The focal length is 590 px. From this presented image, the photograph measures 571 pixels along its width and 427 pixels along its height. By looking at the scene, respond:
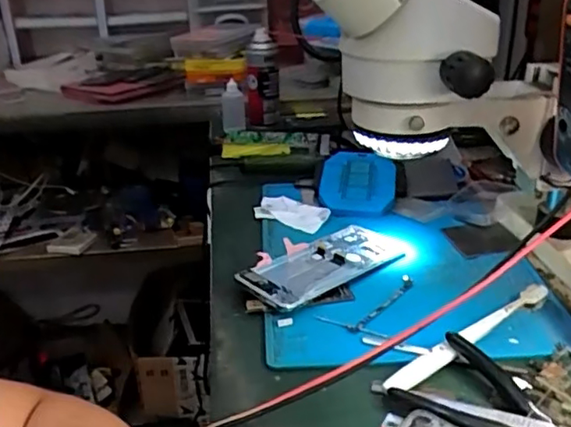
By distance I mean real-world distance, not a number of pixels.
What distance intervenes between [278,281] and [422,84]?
0.676 ft

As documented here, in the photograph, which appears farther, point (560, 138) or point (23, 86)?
point (23, 86)

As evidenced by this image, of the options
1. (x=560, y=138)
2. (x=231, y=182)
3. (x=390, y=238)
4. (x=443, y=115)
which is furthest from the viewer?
(x=231, y=182)

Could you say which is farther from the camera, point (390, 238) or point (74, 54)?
point (74, 54)

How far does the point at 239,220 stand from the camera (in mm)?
670

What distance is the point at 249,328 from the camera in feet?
1.606

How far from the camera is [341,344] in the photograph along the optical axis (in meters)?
0.464

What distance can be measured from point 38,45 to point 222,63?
23.73 inches

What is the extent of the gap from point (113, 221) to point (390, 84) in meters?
0.825

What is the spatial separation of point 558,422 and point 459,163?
0.435 meters

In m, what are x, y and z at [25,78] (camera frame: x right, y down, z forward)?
(-0.486, -0.253, 1.113)

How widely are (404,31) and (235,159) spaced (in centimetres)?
40.6

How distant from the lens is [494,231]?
2.031 feet

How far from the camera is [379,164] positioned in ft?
2.341

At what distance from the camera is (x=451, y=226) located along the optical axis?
0.636 m

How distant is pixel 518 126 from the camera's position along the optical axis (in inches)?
20.01

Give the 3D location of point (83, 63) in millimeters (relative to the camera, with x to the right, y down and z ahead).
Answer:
(-437, -325, 1289)

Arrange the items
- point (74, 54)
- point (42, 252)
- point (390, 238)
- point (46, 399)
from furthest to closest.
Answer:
1. point (74, 54)
2. point (42, 252)
3. point (390, 238)
4. point (46, 399)

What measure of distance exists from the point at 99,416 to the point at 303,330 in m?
0.182

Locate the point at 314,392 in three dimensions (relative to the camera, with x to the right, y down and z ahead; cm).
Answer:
(2.0, 12.1, 40.0)

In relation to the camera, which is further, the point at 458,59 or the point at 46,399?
the point at 458,59

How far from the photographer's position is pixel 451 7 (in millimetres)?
439

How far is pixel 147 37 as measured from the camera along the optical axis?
4.017 feet
